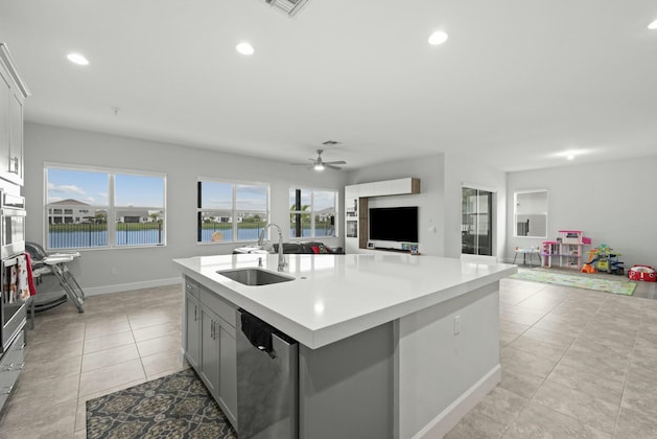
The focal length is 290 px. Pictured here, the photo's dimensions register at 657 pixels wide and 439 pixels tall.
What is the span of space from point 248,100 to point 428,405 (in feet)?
11.4

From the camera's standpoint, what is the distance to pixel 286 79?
3.03 m

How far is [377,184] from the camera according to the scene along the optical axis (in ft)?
23.8

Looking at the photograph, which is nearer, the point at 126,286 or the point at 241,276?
the point at 241,276

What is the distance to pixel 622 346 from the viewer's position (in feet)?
9.87

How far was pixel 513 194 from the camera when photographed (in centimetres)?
852

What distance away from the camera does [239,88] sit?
3222mm

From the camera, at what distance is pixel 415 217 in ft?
22.5

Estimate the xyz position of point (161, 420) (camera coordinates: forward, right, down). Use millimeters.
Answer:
(1905, -1090, 1311)

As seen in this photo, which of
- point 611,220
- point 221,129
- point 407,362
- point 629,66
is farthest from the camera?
point 611,220

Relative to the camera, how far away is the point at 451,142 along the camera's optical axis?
544 centimetres

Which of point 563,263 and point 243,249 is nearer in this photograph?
point 243,249

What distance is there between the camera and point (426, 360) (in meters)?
1.65

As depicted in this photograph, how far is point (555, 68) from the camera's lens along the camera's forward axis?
9.11 ft

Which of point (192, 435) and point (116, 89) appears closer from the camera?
point (192, 435)

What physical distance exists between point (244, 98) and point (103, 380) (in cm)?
308

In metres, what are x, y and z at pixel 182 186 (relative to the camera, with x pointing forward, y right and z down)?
(5.70, -2.85, -0.64)

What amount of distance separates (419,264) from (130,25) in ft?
9.61

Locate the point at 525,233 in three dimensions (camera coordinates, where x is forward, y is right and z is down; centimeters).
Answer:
(844, 565, 40)

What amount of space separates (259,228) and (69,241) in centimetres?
334

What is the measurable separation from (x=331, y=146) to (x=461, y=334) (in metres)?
4.47

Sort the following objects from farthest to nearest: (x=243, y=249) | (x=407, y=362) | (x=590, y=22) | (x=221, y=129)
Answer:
1. (x=243, y=249)
2. (x=221, y=129)
3. (x=590, y=22)
4. (x=407, y=362)

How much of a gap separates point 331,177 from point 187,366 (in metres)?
6.28
